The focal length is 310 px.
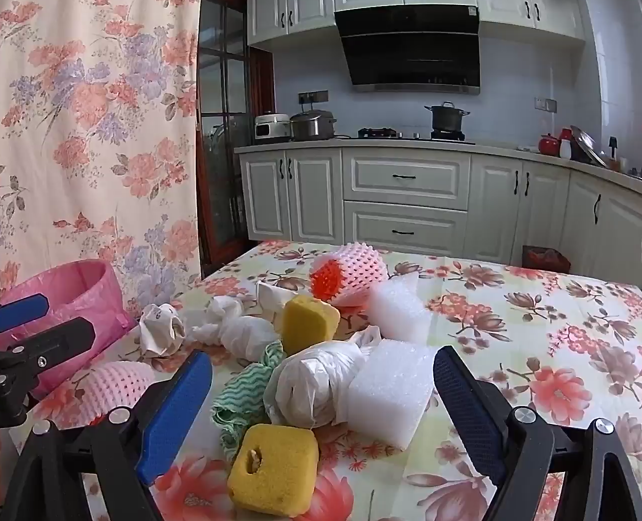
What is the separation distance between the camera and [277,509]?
0.141 meters

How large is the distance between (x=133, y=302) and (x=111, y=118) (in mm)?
450

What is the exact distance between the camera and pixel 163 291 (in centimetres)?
75.4

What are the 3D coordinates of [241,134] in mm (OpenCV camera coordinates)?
(-645, -1025, 2307)

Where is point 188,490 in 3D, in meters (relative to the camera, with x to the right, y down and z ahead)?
(-0.101, 0.173, 0.169)

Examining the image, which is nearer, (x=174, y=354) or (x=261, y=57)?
(x=174, y=354)

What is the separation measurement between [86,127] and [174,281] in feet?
1.570

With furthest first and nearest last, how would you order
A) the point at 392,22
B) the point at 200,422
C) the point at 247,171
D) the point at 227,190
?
the point at 227,190 → the point at 247,171 → the point at 392,22 → the point at 200,422

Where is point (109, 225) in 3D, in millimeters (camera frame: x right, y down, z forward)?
(-480, -84, 578)

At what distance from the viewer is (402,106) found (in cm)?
195.0

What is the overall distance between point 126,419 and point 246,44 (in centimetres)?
268.1

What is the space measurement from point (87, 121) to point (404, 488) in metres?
0.789

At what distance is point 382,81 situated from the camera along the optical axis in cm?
187.2

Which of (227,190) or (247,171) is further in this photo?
(227,190)

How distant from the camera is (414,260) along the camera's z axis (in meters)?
0.523

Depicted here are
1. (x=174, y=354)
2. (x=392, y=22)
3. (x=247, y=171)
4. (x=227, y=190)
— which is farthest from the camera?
(x=227, y=190)

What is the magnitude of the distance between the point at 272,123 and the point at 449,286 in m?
2.006

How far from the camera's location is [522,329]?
0.317 m

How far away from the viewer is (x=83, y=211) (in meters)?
0.512

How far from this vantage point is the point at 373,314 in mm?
337

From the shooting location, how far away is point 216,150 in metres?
2.133

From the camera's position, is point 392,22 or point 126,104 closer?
point 126,104

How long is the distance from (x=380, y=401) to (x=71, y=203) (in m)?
0.678
